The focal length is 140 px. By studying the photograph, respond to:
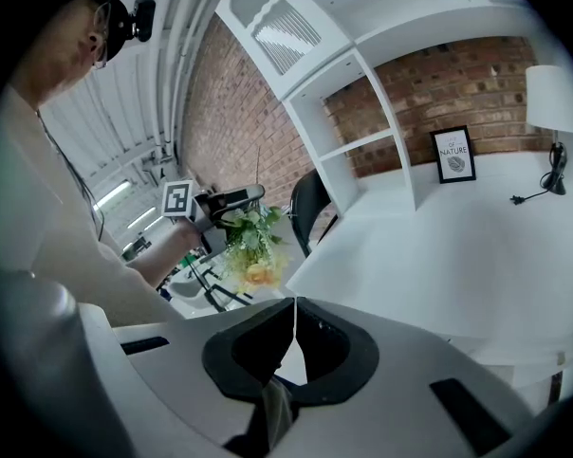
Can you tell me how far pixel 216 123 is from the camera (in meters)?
1.15

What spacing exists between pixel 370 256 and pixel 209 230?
36.6cm

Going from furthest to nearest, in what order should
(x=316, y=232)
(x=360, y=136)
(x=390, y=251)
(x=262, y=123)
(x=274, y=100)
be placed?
1. (x=316, y=232)
2. (x=262, y=123)
3. (x=274, y=100)
4. (x=360, y=136)
5. (x=390, y=251)

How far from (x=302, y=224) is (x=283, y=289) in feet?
2.76

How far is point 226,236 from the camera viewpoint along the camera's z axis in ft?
0.83

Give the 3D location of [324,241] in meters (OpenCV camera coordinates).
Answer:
(0.133, 0.043, 0.483)

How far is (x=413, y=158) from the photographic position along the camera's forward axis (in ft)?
1.50

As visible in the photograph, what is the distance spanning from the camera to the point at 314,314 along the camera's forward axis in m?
0.08

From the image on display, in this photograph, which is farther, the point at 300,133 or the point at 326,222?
the point at 326,222

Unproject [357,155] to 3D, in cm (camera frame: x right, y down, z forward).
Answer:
(35.4, -37.3, 62.9)

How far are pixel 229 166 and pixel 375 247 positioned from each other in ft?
5.35

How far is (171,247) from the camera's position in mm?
223

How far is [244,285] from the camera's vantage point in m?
0.23

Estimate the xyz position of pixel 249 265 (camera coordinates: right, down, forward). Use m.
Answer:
(-0.062, 0.061, 0.229)

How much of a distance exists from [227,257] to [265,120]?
98.7cm

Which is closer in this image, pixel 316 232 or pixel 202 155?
pixel 316 232

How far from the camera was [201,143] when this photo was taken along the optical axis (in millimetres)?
1580

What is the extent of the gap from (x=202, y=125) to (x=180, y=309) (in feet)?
10.65

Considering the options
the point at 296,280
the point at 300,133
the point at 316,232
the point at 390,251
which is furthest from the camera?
the point at 316,232

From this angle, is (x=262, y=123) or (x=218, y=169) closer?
(x=262, y=123)

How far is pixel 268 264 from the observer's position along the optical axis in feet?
0.72

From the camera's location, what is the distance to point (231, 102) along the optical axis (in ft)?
2.90

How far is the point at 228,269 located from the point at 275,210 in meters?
0.14
